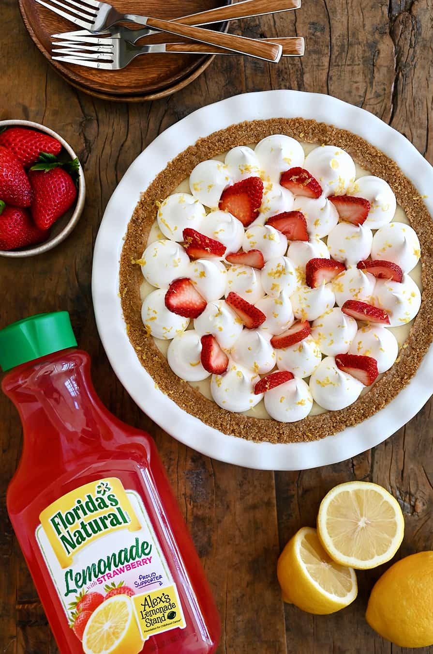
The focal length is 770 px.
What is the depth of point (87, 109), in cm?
57.4
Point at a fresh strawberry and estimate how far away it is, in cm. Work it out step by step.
Location: (243, 199)
Opposite edges: (232, 215), (259, 177)
Size in pixels = √((259 − 232)² + (215 − 177)²) = 47 px
Real size ≈ 3.2 cm
Distance = focal length × real size / size in pixels = 770 × 3.2 / 47 = 52.4 cm
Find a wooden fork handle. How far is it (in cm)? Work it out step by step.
Location: (216, 38)
Opposite edges: (125, 17), (280, 54)
Size in pixels = √((280 − 125)² + (54 − 17)²) = 159 px
Real size ≈ 10.9 cm
Distance = focal length × real size / size in pixels = 770 × 10.9 / 159 = 52.8 cm
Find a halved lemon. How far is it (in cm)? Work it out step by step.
Location: (360, 524)
Opposite edges: (331, 490), (388, 560)
Size in pixels = √((388 − 331)² + (560 − 490)²) = 90 px
Real size ≈ 6.4 cm
Distance = focal length × real size / size in pixels = 770 × 6.4 / 90 = 54.8 cm
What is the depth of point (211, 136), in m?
0.55
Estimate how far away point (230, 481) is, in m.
0.58
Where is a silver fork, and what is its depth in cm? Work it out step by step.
Location: (128, 50)
Opposite edges: (53, 52), (302, 46)
Size in pixels = √((302 − 53)² + (52 − 46)²) = 249 px
Real size ≈ 17.6 cm
Distance = focal length × real size / size in pixels = 770 × 17.6 / 249 = 54.4 cm
